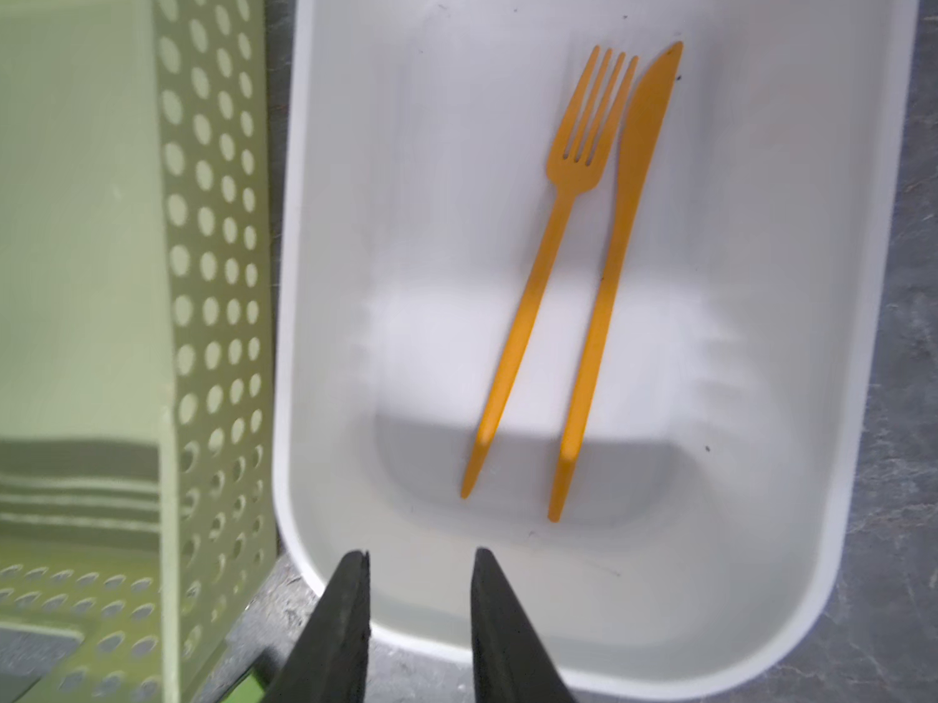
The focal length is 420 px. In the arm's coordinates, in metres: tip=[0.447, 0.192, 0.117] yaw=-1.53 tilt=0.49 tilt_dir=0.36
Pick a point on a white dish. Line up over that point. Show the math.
White dish: pixel (609, 658)
Spot straight below the gripper: (450, 461)
Offset right in the image ≈ 0.053 m
Offset up in the image ≈ -0.040 m
Image right, in the arm's axes = (cos(yaw), sin(yaw)) = (cos(-1.53), sin(-1.53)) = (0.041, -0.999)
Image up, in the arm's axes = (-sin(yaw), cos(yaw)) = (0.999, 0.041)
Move = offset right * image right + offset up * image up = 0.053 * (0.041, -0.999) + (-0.040) * (0.999, 0.041) = (-0.038, -0.055) m
Goal = tip + move = (0.447, 0.192) + (-0.038, -0.055) = (0.409, 0.137) m
Distance to move = sqrt((-0.038)^2 + (-0.055)^2) = 0.067 m
Lined up before the move (within 0.02 m)? 0.067 >= 0.02, so no
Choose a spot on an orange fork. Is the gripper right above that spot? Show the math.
Orange fork: pixel (544, 262)
Spot straight below the gripper: (450, 461)
Offset right in the image ≈ 0.040 m
Offset up in the image ≈ 0.081 m
Image right, in the arm's axes = (cos(yaw), sin(yaw)) = (cos(-1.53), sin(-1.53)) = (0.041, -0.999)
Image up, in the arm's axes = (-sin(yaw), cos(yaw)) = (0.999, 0.041)
Move = offset right * image right + offset up * image up = 0.040 * (0.041, -0.999) + 0.081 * (0.999, 0.041) = (0.083, -0.037) m
Goal = tip + move = (0.447, 0.192) + (0.083, -0.037) = (0.530, 0.155) m
Distance to move = sqrt(0.083^2 + (-0.037)^2) = 0.091 m
Lined up (within 0.02 m)? 0.091 >= 0.02, so no
